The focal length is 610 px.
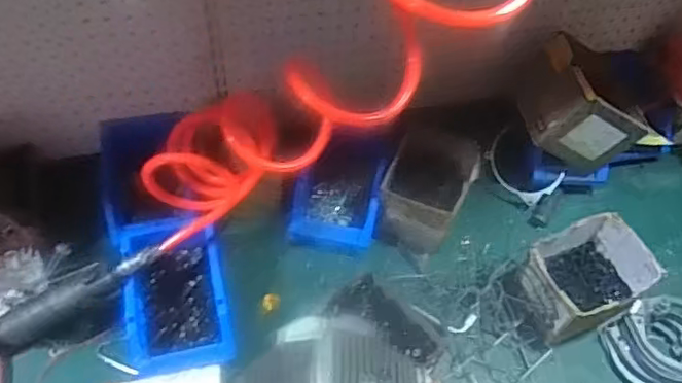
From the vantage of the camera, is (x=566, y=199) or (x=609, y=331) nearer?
(x=609, y=331)

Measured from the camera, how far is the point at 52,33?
74.6cm

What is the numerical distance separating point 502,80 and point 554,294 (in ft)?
1.154

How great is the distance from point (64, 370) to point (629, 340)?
0.710m

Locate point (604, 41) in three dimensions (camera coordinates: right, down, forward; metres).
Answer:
(0.438, -0.249, 1.009)

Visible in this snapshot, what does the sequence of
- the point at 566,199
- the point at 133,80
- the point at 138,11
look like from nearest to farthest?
the point at 138,11
the point at 133,80
the point at 566,199

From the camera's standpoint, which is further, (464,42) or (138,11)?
(464,42)

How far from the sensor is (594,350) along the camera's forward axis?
79.2 cm

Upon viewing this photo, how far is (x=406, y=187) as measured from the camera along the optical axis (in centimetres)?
88.7

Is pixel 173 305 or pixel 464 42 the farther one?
pixel 464 42

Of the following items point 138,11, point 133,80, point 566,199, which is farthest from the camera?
point 566,199

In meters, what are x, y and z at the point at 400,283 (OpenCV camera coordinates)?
(0.082, 0.126, 0.832)

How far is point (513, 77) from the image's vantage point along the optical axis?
3.058ft

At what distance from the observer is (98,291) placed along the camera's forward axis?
0.721 meters

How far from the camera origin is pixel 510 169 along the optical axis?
3.060 feet

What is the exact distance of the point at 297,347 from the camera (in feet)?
1.564

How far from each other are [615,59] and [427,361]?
2.096 feet

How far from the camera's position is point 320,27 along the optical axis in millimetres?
843

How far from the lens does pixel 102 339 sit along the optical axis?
2.559ft

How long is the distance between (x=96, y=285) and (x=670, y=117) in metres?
0.881

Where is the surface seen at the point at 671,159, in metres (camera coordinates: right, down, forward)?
(0.540, -0.053, 0.990)

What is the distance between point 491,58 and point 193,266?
20.92 inches

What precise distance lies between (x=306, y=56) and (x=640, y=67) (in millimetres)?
560
